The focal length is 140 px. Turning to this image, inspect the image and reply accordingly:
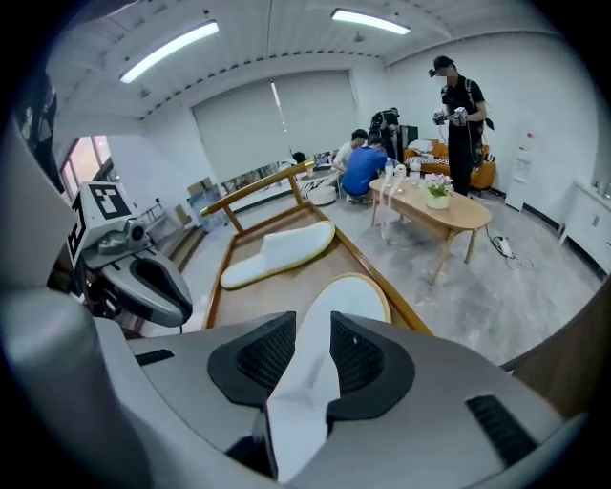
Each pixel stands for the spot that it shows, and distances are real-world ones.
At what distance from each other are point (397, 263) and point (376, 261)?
0.533ft

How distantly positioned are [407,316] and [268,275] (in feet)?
0.79

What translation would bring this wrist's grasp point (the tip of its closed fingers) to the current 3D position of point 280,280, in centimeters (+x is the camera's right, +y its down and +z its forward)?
(-5.4, 1.4, 15.6)

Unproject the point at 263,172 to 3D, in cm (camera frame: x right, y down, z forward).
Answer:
(-111.2, -165.3, 300.4)

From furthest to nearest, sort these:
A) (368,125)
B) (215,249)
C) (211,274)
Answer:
(368,125) → (215,249) → (211,274)

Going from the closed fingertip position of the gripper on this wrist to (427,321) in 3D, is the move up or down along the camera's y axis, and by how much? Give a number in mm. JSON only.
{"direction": "down", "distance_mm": 379}

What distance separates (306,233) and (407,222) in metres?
1.48

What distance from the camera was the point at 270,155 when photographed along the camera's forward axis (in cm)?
284.6

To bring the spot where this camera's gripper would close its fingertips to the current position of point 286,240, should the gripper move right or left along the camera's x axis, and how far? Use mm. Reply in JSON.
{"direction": "left", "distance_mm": 43}

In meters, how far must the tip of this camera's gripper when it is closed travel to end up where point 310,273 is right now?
0.15

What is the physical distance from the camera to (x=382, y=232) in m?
1.19

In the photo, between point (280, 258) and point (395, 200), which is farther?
point (395, 200)

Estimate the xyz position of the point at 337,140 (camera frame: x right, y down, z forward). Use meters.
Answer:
(0.579, -2.446, 2.951)

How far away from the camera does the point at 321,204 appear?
2220 mm

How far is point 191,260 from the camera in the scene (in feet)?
6.40

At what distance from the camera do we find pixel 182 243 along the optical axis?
7.258ft

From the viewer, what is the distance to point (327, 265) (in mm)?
253

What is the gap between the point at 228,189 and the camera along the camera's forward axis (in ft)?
9.74

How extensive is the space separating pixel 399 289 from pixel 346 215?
3.794ft

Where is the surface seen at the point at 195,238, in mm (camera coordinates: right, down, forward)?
(-2281, -127, 2356)

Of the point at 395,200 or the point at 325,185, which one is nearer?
the point at 395,200

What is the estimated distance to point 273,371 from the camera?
7.3 centimetres

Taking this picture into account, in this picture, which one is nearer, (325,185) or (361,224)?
(361,224)

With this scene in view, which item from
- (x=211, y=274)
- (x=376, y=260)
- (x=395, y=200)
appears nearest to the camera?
(x=395, y=200)

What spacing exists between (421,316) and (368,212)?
4.304 ft

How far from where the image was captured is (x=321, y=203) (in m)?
2.18

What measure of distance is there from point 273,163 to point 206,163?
1.45m
